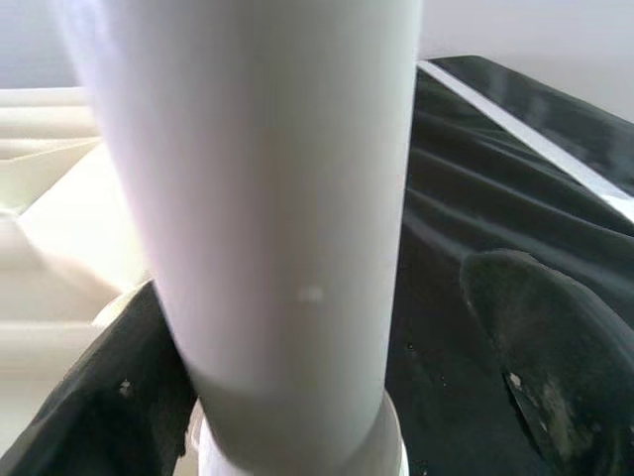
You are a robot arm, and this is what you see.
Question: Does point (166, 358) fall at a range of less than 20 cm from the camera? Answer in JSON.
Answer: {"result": true}

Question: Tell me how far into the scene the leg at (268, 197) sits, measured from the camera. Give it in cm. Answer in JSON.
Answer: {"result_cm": 4.8}

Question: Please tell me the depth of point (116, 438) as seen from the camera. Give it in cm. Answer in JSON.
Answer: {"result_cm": 5.8}

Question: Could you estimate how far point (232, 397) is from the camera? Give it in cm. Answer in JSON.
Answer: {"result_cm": 6.3}

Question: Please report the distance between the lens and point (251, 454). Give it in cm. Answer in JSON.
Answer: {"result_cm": 6.9}

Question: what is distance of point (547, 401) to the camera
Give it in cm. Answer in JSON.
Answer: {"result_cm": 6.6}

